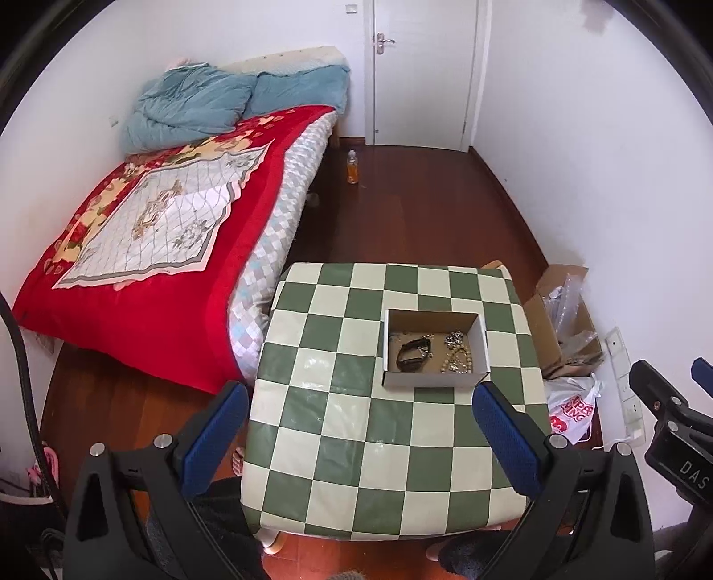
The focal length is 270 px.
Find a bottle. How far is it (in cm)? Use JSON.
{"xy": [352, 166], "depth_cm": 159.3}
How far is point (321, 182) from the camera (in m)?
1.707
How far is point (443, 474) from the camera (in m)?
0.369
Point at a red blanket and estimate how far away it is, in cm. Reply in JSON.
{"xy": [164, 323], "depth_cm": 51.6}
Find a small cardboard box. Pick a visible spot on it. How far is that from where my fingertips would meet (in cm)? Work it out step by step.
Where the fingertips would meet: at (357, 374), depth ≈ 13.1 cm
Small cardboard box: at (409, 325), depth ≈ 51.2 cm
Forward = object depth - fingertip depth = 51.2 - 13.1 = 38.1 cm
Right of the fingertips ≈ 9.8 cm
Down from the fingertips ≈ 0.7 cm
Straight-line distance = sqrt(forward^2 + right^2 + down^2) = sqrt(38.1^2 + 9.8^2 + 0.7^2) = 39.3 cm
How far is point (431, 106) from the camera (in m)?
1.763
